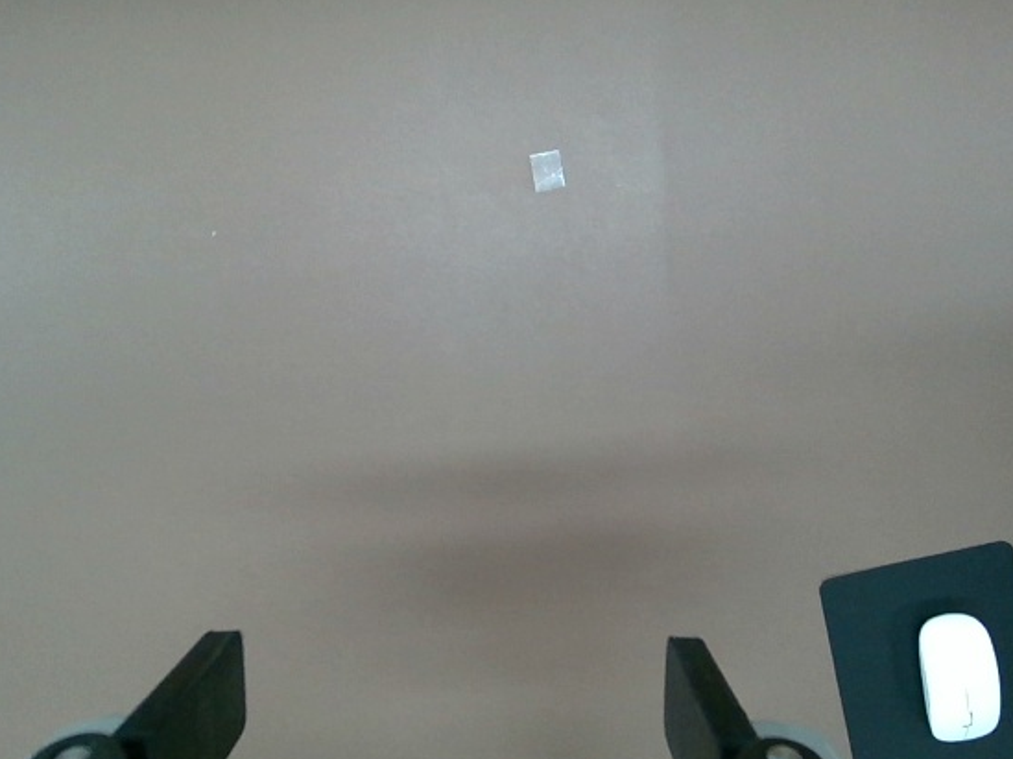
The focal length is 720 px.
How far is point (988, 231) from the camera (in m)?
0.56
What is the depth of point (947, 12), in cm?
54.5
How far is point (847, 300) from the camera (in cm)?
57.3
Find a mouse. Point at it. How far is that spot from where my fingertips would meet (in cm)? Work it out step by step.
Where the fingertips would meet: pixel (457, 652), depth ≈ 16.4 cm
Mouse: pixel (958, 678), depth ≈ 58.2 cm
Ahead = object depth − fingertip depth = 58.2 − 16.4 = 41.8 cm
Right of the fingertips ≈ 38.5 cm
Down from the fingertips ≈ 18.2 cm
Distance = √(ahead² + right² + down²) = √(41.8² + 38.5² + 18.2²) = 59.7 cm
